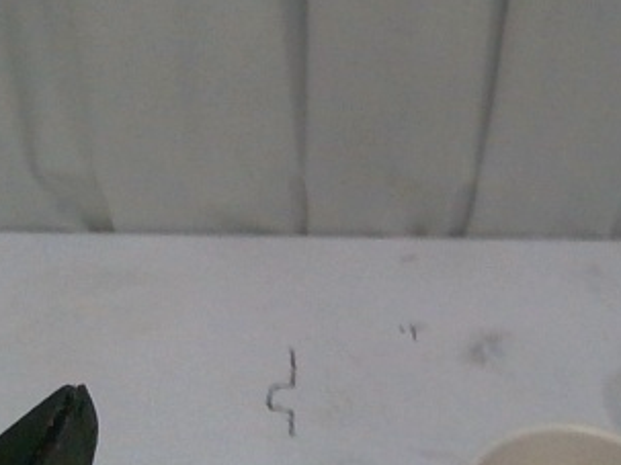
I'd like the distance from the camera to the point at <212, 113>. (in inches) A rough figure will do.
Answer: About 21 inches.
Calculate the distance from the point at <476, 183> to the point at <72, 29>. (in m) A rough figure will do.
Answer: 0.29 metres
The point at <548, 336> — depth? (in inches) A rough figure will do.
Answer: That's 20 inches.
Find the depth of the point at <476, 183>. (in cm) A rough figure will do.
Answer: About 57 centimetres.
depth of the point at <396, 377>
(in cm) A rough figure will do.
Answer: The camera is 49 centimetres from the point at <396, 377>.
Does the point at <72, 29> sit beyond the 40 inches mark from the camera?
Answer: No.
